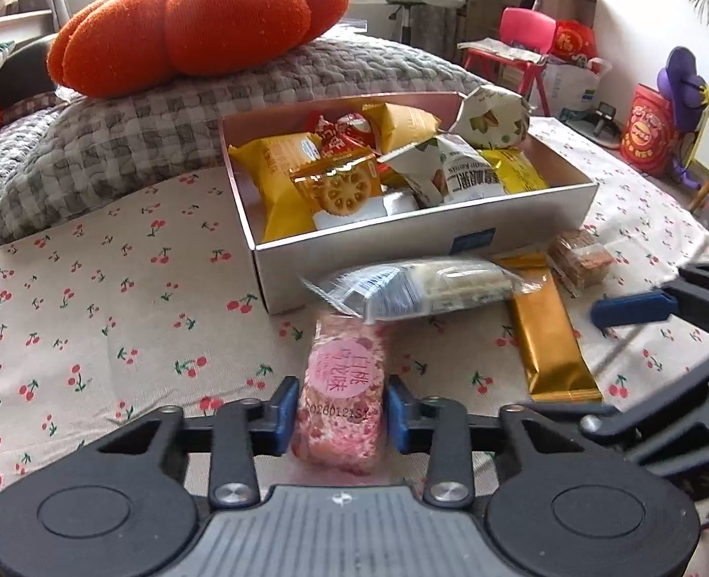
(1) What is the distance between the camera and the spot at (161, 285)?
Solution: 210 mm.
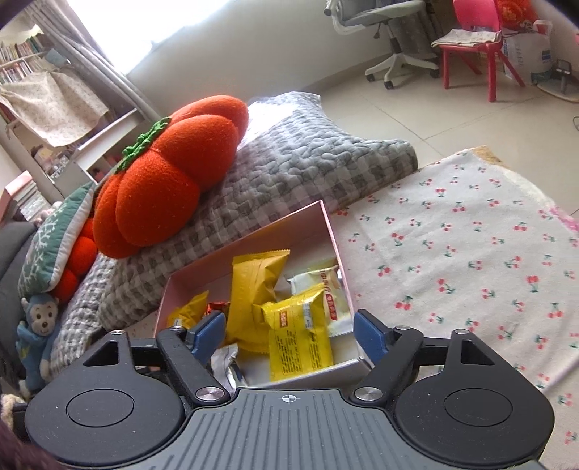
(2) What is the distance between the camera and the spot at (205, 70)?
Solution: 1639 mm.
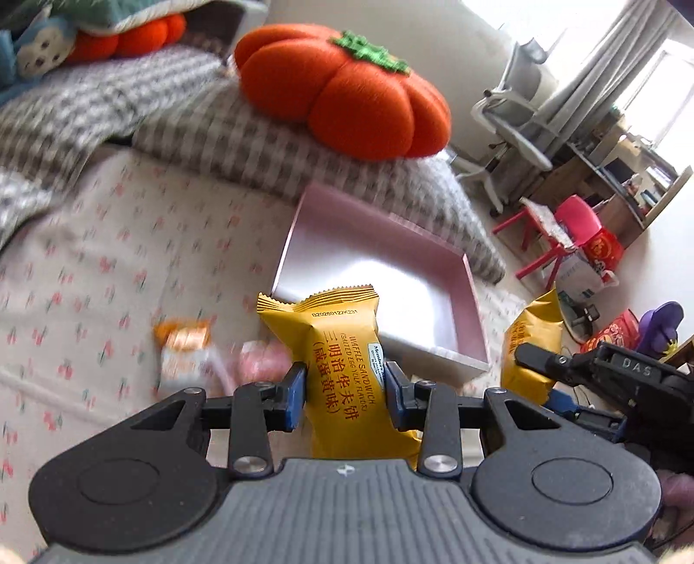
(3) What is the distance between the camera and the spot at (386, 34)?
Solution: 1551 mm.
